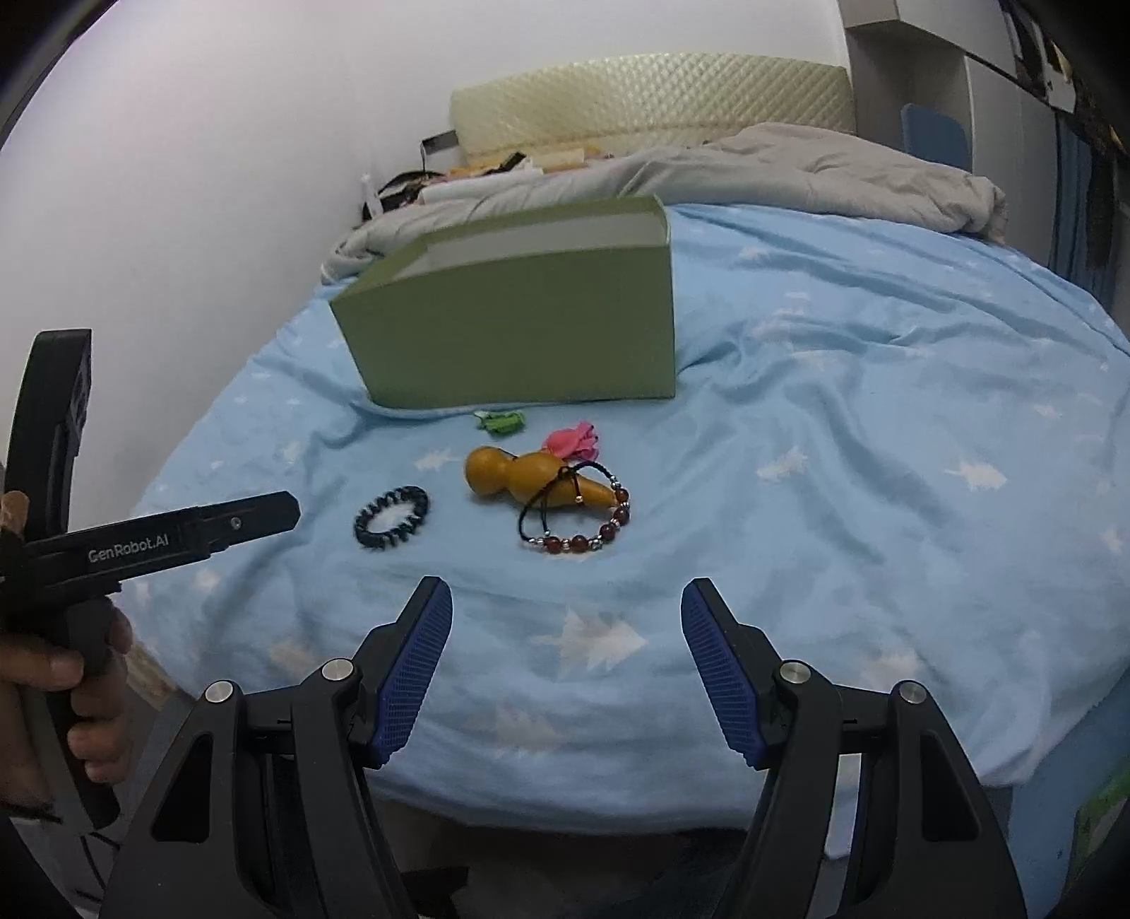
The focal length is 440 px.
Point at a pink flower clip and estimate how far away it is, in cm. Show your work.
Position in the image: (573, 439)
Edge pixels: (541, 446), (598, 439)
Size in pixels = sqrt((598 - 541)**2 + (446 - 439)**2) = 57 px
Actual size ~ 3.4 cm
Distance = focal length * actual size / size in pixels = 440 * 3.4 / 57 = 26.2 cm
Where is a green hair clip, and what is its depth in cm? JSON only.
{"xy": [502, 423], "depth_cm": 28.2}
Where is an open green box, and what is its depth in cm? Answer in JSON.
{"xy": [523, 326], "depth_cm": 26.7}
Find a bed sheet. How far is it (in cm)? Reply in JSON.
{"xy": [883, 425], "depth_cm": 21.5}
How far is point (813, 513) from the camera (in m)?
0.190
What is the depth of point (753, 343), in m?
0.301
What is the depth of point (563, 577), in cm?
19.3
